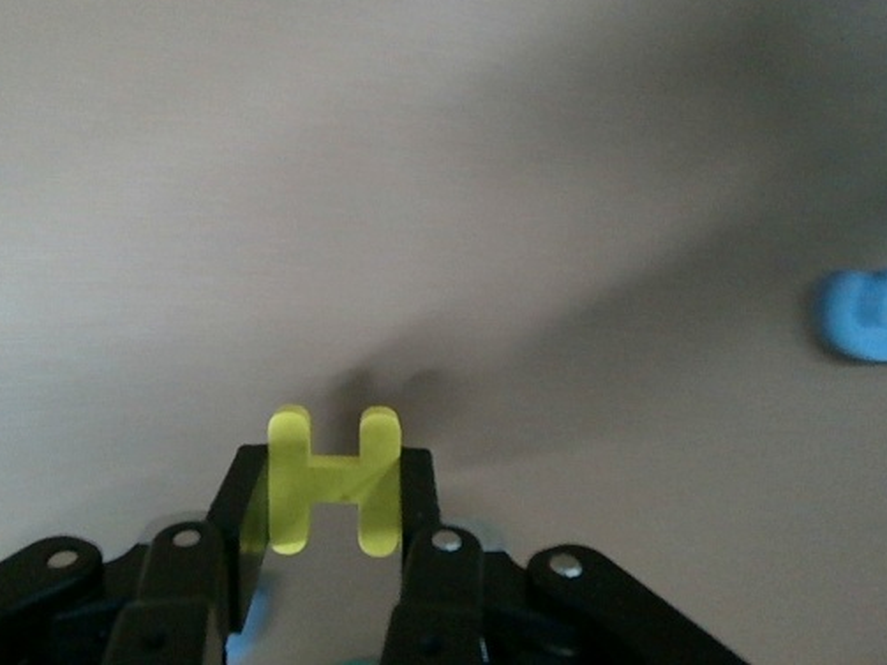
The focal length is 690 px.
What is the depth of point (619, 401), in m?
0.181
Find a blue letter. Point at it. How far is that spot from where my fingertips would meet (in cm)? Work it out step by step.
Where the fingertips would meet: pixel (333, 507), depth ≈ 16.4 cm
Blue letter: pixel (879, 313), depth ≈ 17.1 cm
Forward = object depth − fingertip depth = 17.1 − 16.4 = 0.7 cm
Right of the fingertips ≈ 13.7 cm
Down from the fingertips ≈ -4.6 cm
Straight-line distance = √(forward² + right² + down²) = √(0.7² + 13.7² + (-4.6)²) = 14.5 cm
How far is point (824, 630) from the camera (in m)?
0.184
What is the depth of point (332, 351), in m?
0.182
